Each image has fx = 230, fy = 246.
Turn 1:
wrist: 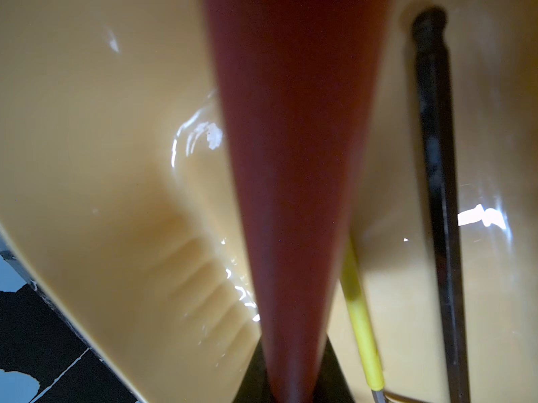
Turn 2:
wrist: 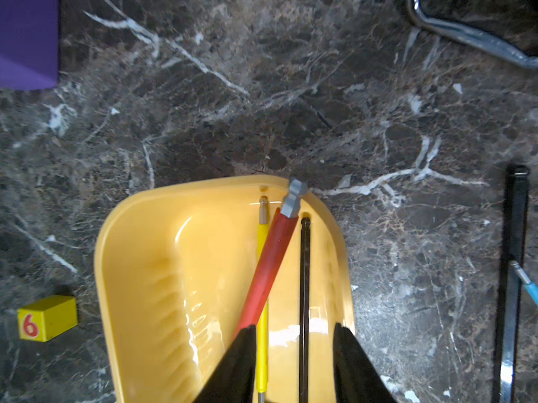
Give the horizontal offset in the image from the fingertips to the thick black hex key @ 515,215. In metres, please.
right by 0.164 metres
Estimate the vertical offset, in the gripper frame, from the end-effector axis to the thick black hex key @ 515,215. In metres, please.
up by 0.007 metres
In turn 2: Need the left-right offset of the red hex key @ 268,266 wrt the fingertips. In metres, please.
left by 0.015 metres
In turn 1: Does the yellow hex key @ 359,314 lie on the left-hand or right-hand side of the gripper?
right
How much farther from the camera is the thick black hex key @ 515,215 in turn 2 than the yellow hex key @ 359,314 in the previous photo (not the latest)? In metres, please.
0.056 metres
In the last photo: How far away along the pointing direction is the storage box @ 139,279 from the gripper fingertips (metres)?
around 0.072 metres
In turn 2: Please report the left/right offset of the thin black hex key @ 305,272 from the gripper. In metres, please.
right by 0.011 metres
